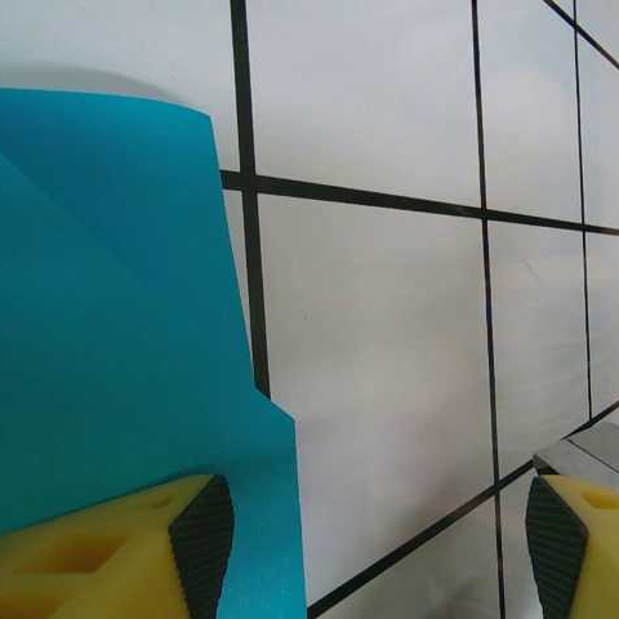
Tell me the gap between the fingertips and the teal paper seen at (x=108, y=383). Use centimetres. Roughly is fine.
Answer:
Approximately 5 cm
